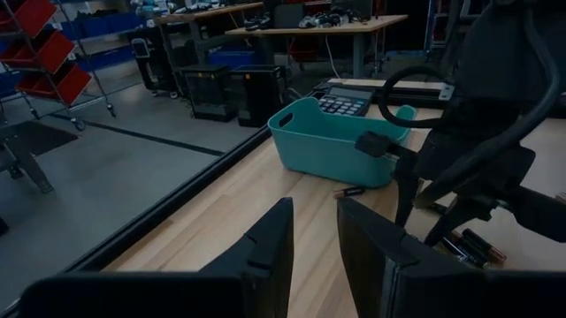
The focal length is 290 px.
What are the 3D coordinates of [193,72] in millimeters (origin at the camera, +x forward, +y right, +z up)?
(2799, -898, 869)

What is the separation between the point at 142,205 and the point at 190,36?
7.770 feet

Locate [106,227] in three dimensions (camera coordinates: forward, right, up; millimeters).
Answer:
(1671, -1049, -389)

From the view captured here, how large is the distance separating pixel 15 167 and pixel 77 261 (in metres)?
2.823

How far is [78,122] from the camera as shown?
3145mm

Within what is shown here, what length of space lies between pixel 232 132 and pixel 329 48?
1311 millimetres

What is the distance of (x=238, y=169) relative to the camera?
0.493 meters

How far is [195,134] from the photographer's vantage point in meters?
2.708

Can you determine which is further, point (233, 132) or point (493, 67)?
point (233, 132)

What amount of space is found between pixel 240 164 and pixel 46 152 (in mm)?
3150

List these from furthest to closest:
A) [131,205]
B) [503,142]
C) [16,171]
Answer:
[16,171]
[131,205]
[503,142]

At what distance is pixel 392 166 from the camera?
0.383m

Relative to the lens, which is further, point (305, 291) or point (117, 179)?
point (117, 179)

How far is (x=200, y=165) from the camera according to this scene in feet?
7.121

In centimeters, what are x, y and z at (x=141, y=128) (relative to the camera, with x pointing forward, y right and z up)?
(300.8, -151.7, 34.7)

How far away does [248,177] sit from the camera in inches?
18.30

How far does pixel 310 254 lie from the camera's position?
316 mm

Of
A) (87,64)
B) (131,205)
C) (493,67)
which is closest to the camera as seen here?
(493,67)

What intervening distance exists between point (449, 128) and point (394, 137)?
23.2 centimetres

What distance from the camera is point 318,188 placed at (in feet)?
1.374

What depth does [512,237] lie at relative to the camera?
11.96 inches

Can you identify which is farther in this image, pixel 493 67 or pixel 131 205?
pixel 131 205

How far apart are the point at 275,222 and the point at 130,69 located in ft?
17.815
